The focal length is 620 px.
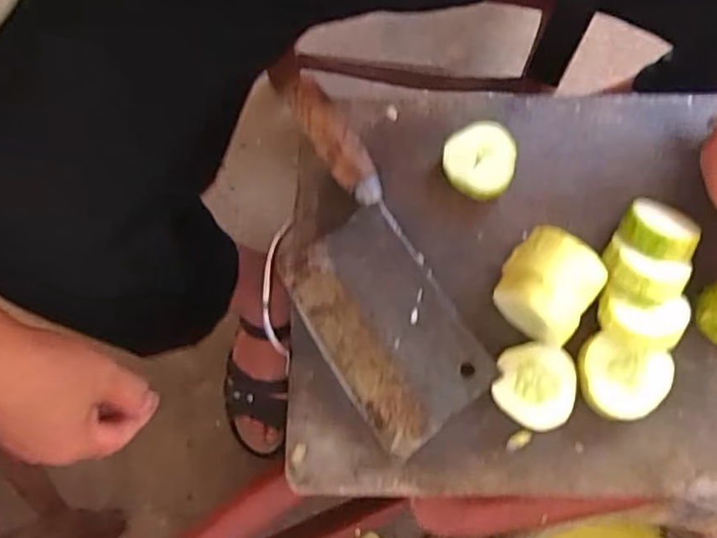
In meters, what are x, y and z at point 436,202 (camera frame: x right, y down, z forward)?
(0.055, -0.047, 0.437)

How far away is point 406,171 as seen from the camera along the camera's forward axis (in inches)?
17.42

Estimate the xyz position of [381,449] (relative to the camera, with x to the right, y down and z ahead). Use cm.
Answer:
(1.5, 11.7, 40.1)

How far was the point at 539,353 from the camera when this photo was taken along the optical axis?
387 mm

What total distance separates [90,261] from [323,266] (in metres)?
0.168

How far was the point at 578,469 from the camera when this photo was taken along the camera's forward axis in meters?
0.383

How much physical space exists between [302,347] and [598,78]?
66.9cm

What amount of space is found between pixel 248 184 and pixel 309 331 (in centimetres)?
46.0

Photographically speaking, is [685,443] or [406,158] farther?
[406,158]

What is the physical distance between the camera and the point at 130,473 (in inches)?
30.68

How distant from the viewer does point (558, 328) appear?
0.366 metres

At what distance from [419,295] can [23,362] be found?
0.762 ft

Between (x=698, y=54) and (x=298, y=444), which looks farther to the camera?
(x=698, y=54)

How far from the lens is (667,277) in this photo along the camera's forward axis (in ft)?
1.208

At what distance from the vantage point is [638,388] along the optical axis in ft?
1.215

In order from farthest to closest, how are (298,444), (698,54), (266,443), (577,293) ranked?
1. (266,443)
2. (698,54)
3. (298,444)
4. (577,293)

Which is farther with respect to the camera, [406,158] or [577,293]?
[406,158]

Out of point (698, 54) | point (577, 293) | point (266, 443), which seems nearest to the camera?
point (577, 293)

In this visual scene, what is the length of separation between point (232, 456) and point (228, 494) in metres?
0.045

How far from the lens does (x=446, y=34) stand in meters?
0.866

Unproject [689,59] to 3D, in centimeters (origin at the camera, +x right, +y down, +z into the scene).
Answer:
(31.2, -19.8, 56.5)

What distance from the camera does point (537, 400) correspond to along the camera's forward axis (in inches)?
14.92

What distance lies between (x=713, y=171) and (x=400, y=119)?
21.4 cm
